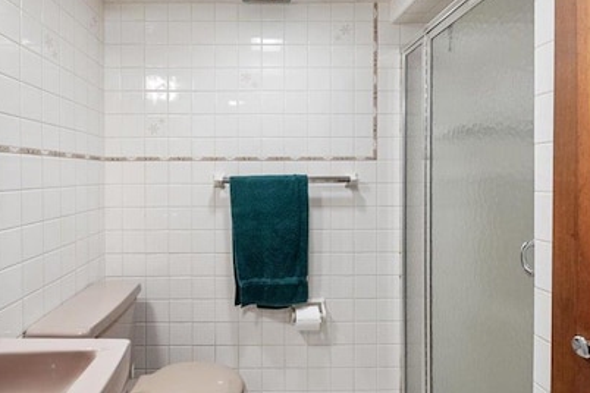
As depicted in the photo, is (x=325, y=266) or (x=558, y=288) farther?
(x=325, y=266)

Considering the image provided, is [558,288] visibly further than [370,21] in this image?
No

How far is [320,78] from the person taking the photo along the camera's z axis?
6.26 feet

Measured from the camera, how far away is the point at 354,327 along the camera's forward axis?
1936 millimetres

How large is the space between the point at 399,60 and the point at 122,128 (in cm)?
132

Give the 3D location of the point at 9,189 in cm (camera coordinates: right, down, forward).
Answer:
(-82, -2, 125)

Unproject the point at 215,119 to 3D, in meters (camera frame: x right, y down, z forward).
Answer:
(-0.36, -0.35, 1.92)

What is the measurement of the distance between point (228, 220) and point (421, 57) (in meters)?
1.11

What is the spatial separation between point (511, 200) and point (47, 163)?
1.47 metres

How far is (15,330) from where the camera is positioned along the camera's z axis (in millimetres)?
1258

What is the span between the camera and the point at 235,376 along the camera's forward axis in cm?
151

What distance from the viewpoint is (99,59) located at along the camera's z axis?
6.19 ft

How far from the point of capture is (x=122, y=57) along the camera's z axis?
1.93 m

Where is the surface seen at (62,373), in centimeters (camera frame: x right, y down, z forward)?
(-51, 39, 93)

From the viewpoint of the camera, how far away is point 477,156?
126cm

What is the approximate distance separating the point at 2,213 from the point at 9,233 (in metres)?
0.07

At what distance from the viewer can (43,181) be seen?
142 centimetres

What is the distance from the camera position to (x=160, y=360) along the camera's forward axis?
6.38 feet

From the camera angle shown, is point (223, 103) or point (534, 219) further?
point (223, 103)

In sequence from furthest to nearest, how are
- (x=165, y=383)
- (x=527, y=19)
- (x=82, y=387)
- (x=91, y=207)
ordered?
(x=91, y=207) → (x=165, y=383) → (x=527, y=19) → (x=82, y=387)

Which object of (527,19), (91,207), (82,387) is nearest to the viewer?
(82,387)

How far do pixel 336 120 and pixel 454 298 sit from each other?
94 cm

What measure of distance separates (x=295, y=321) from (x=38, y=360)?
42.7 inches
